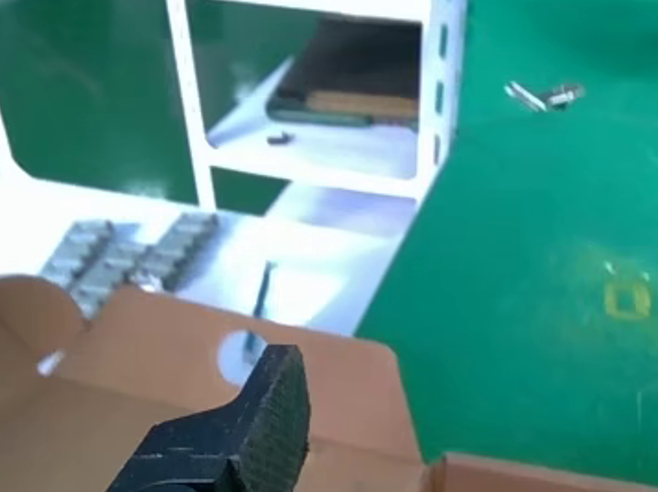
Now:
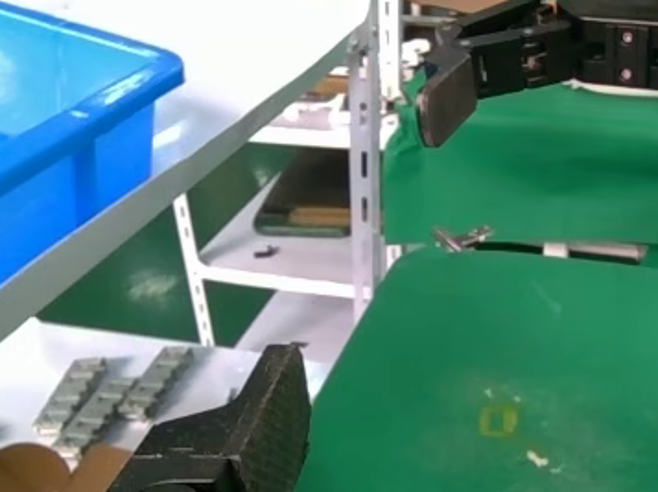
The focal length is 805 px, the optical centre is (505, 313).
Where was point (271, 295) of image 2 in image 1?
[288, 185]
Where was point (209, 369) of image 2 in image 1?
[237, 239]
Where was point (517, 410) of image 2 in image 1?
[648, 288]
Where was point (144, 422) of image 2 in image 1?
[163, 296]
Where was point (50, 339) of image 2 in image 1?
[42, 195]
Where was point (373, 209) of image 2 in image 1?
[454, 41]
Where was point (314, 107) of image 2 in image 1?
out of view
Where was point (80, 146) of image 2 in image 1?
out of view
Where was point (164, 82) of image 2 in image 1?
out of view
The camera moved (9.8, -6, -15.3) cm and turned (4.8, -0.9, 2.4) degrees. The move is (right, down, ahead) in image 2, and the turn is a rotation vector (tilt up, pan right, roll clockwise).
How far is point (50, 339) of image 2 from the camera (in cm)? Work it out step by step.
Same point in image 1: (42, 195)
Lens distortion: small
With the camera's turn undone = (42, 195) rotated by (-4.8, 0.9, -2.4) degrees = (59, 283)
Shift in y = 283 - 339 = -56 px
Pixels from centre = 283 - 313 = -30 px
Depth = (focal length * move down - pixels from centre * move ahead) / shift = (805 * (-6) - (-30) * (-15.3)) / (-56) = (-4830 - 459) / (-56) = -5289 / (-56) = 94.4 cm
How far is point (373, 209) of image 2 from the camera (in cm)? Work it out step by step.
Same point in image 1: (454, 41)
Lens distortion: small
With the camera's turn undone = (454, 41) rotated by (-4.8, 0.9, -2.4) degrees = (458, 116)
Shift in y = 116 - 209 = -93 px
Pixels from centre = 116 - 313 = -197 px
Depth = (focal length * move down - pixels from centre * move ahead) / shift = (805 * (-6) - (-197) * (-15.3)) / (-93) = (-4830 - 3014.1) / (-93) = -7844.1 / (-93) = 84.3 cm
